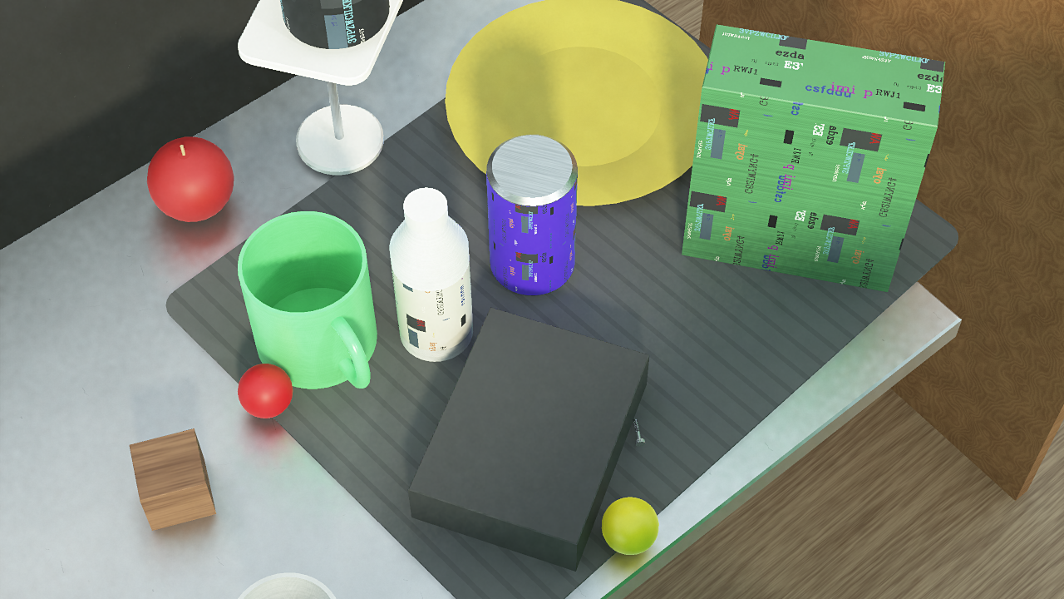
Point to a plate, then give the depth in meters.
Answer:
[583,92], 1.425 meters

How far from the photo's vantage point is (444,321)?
123.9cm

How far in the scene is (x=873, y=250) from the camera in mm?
1277

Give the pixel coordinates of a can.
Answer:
(532, 214)

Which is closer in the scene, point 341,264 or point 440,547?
point 440,547

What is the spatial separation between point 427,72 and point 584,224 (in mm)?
208

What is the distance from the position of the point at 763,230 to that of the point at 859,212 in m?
0.078

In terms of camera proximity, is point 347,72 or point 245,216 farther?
point 245,216

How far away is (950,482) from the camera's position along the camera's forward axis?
6.258ft

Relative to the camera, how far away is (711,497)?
1219 millimetres

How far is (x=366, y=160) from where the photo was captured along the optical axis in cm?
138.0

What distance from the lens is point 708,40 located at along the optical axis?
1.878 m

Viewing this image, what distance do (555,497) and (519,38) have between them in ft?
1.495

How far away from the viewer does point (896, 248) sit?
49.95 inches

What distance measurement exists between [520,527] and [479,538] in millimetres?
50

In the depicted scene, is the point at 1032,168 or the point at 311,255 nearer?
the point at 311,255

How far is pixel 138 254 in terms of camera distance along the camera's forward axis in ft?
4.399

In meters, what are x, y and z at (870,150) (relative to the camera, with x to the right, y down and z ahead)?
(0.236, -0.103, 1.187)

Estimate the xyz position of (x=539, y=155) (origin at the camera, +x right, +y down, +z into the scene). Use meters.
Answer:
(0.006, -0.104, 1.236)
